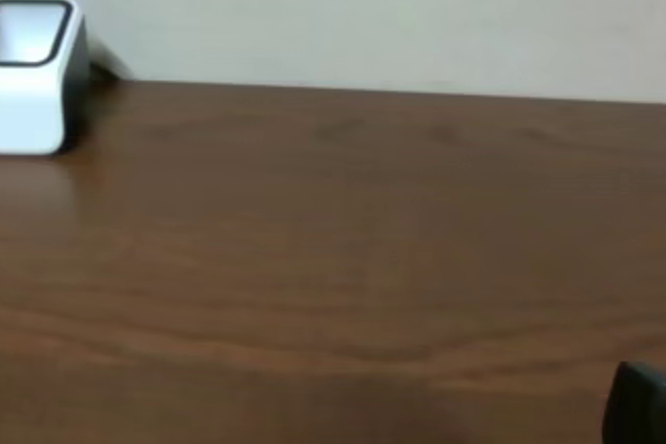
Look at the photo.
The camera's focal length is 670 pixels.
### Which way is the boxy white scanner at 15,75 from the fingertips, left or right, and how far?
Left: 17.4 cm

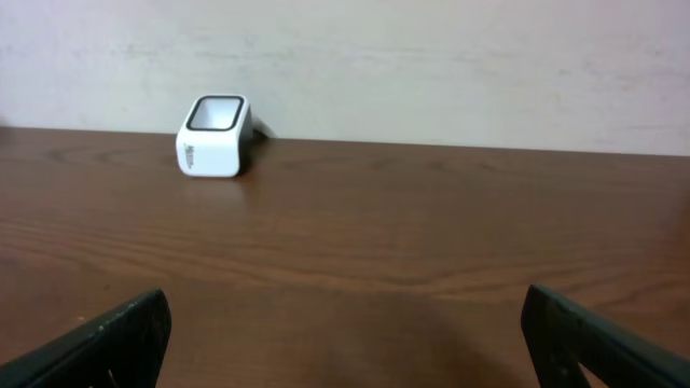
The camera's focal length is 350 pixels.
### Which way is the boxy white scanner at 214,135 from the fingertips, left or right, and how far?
Left: 17.4 cm

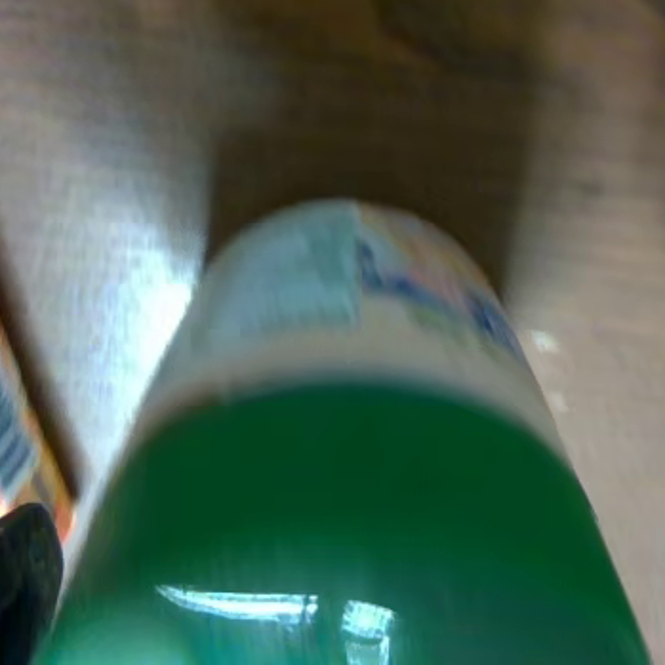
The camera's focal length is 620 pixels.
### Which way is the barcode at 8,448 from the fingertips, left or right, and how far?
Left: 7.4 cm

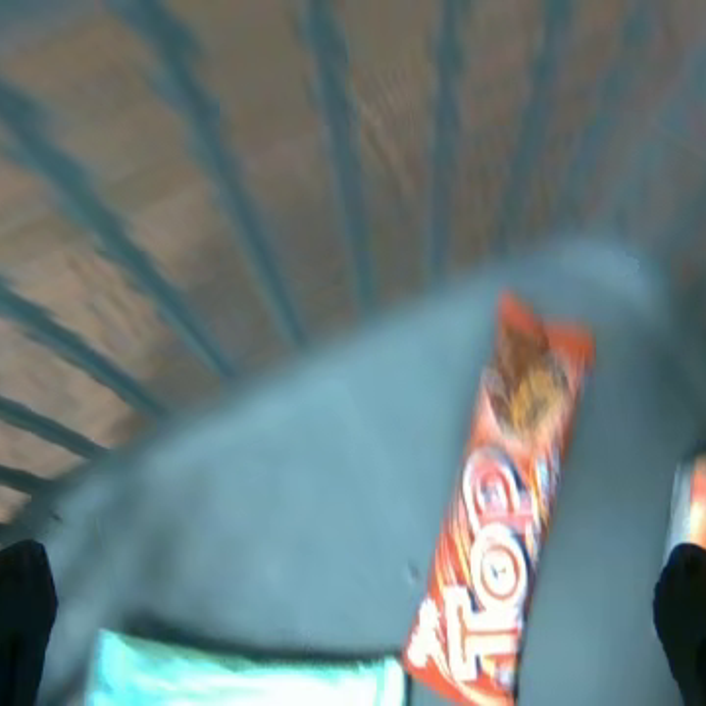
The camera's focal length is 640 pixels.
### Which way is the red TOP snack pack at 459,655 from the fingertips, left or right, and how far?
Right: 4.6 cm

